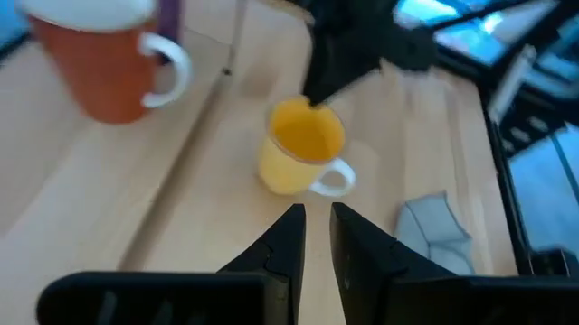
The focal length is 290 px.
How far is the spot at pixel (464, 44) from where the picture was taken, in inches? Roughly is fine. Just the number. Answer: 27
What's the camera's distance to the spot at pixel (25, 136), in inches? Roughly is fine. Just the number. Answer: 11
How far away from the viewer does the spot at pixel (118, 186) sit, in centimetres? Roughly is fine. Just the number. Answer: 27
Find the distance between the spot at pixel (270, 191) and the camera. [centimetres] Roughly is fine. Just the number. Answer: 37
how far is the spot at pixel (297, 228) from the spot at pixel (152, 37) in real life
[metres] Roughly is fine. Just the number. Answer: 0.23
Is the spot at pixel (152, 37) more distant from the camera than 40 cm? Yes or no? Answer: No
